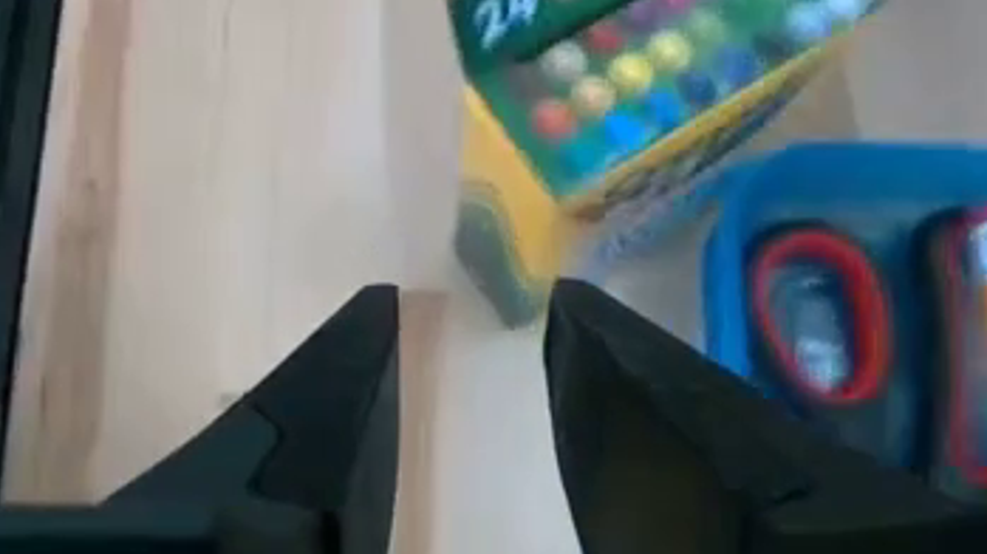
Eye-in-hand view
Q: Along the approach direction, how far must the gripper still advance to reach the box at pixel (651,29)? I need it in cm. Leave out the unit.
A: 6.6
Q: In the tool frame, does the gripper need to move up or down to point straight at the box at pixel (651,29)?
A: up
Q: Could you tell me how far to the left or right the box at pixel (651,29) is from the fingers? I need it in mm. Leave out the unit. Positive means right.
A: 37
